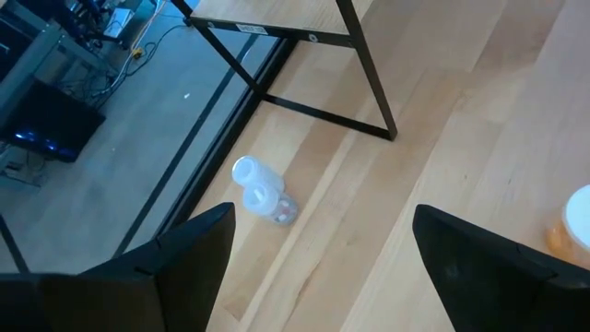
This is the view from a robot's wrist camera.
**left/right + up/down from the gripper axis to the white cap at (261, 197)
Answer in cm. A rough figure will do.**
Move 5 centimetres to the left and 7 centimetres down.

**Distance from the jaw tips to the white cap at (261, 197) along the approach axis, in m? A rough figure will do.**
Close to 0.17 metres.

